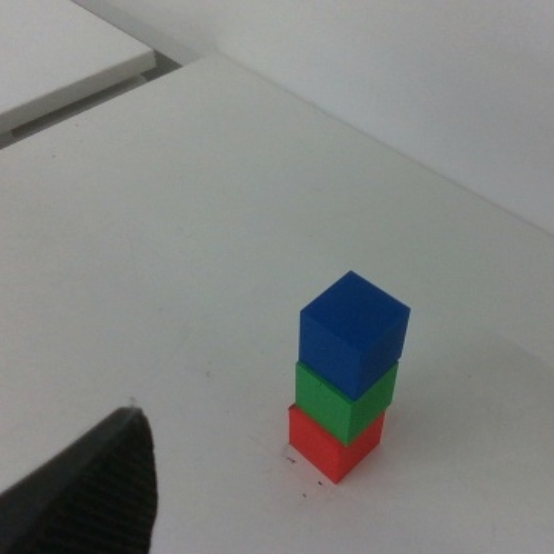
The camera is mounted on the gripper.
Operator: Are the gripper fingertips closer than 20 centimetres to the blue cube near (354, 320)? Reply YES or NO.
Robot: NO
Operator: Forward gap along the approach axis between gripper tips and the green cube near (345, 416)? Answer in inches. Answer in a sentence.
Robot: Counting only the direction the gripper points, the green cube near (345, 416) is ahead of the jaw tips by 11.6 inches.
